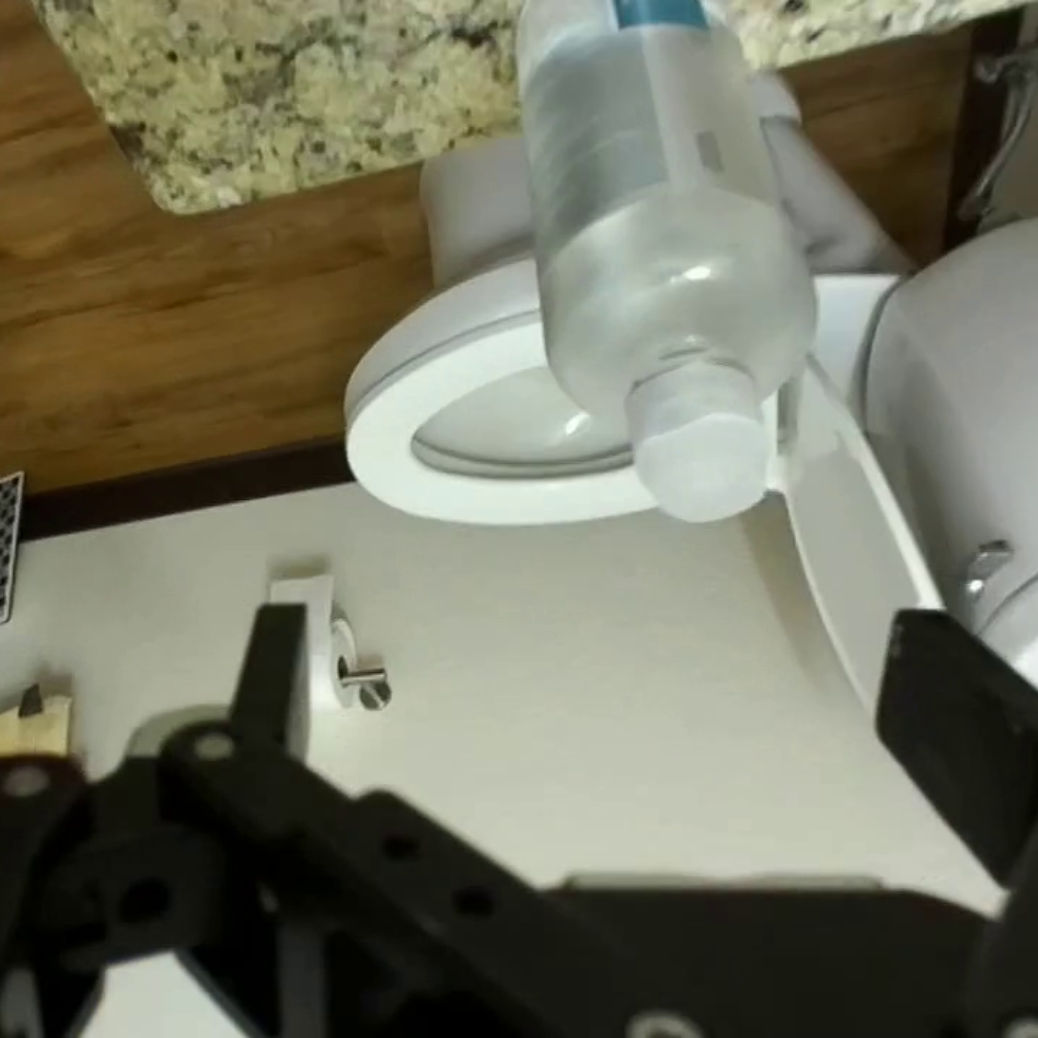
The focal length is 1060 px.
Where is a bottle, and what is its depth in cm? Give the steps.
Location: (676, 290)
Opposite edges: (538, 269), (797, 241)
Size in the image = sqrt((797 - 538)^2 + (269 - 241)^2) = 261 px
Real size ≈ 5.6 cm
Depth = focal length * real size / size in the image = 1060 * 5.6 / 261 = 22.7 cm
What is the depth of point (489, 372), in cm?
104.7
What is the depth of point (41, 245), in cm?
140.6
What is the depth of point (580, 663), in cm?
144.0
